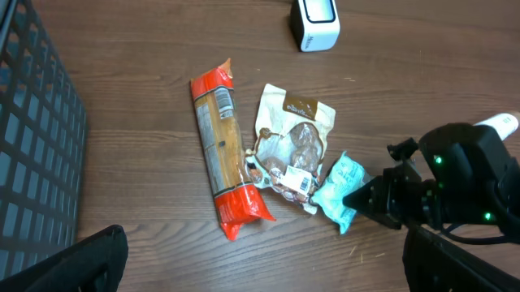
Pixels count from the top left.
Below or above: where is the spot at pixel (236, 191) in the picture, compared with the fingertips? above
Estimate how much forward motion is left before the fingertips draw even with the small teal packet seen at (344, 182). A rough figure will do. 32 cm
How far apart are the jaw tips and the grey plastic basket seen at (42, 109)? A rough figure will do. 29 cm
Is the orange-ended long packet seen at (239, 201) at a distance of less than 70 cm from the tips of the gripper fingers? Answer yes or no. yes
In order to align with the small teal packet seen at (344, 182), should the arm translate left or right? right
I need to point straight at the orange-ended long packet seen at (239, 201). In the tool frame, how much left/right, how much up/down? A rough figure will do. left by 3 cm, down by 17 cm
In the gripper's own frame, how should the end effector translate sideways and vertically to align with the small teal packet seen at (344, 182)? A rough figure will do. right by 14 cm, down by 19 cm
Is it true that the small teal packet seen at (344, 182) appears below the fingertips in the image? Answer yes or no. no
